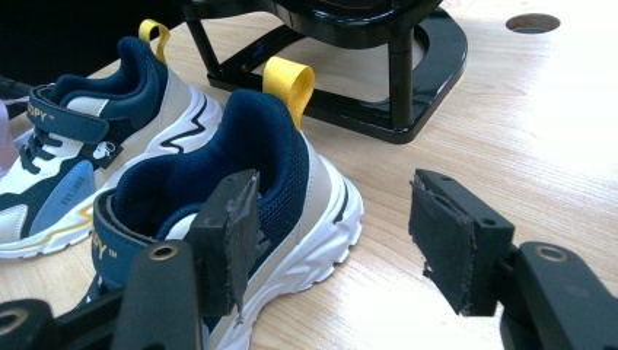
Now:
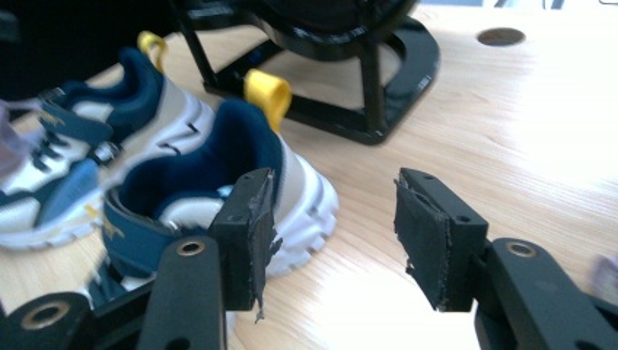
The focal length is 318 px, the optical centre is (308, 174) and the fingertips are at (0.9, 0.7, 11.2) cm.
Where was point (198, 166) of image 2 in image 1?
[206, 167]
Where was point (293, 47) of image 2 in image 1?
[312, 32]
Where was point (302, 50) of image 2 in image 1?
[322, 35]
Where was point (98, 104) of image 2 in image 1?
[93, 98]
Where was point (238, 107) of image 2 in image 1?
[254, 98]
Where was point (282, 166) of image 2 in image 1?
[305, 167]
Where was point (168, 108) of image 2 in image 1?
[171, 103]
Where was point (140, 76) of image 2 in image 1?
[140, 67]
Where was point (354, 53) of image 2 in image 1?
[383, 37]
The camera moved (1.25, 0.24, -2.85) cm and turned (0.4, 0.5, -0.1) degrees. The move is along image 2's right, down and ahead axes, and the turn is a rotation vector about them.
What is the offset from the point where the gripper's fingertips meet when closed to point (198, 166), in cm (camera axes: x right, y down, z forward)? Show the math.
Match in image 1: (206, 167)
Lens distortion: small
With the camera's turn undone = (206, 167) rotated by (-0.4, -0.5, 0.1) degrees = (203, 169)
Shift in x = 203 - 198 = 5 px, too small to triangulate
Depth by eye ≈ 20.3 cm
Right of the camera = (x - centre x) × depth / focal length = (198 - 308) × 20.3 / 318 = -7.0 cm
Down from the camera = (y - centre y) × depth / focal length = (166 - 174) × 20.3 / 318 = -0.5 cm
From the fingertips = (right, down, depth) - fingertips = (-7.0, -0.5, 20.3) - (0.9, 0.7, 11.2) = (-7.9, -1.2, 9.1) cm
Between the fingers? no
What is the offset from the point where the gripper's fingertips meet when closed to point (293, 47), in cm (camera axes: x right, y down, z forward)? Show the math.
Match in image 1: (312, 32)
Lens distortion: small
With the camera's turn undone = (312, 32) rotated by (-0.4, -0.5, 0.1) degrees = (309, 35)
Shift in x = 309 - 293 = 16 px
Pixels from centre = 309 - 308 = 1 px
Depth = (focal length × move right - pixels from centre × move ahead) / shift = (318 × 1.25 - 1 × (-2.85)) / 16 = (397.5 - (-2.85)) / 16 = 400.35 / 16 = 25.0 cm
Right of the camera = (x - centre x) × depth / focal length = (293 - 308) × 25.0 / 318 = -1.2 cm
Down from the camera = (y - centre y) × depth / focal length = (47 - 174) × 25.0 / 318 = -10.0 cm
From the fingertips = (right, down, depth) - fingertips = (-1.2, -10.0, 25.0) - (0.9, 0.7, 11.2) = (-2.1, -10.7, 13.8) cm
Between the fingers? no
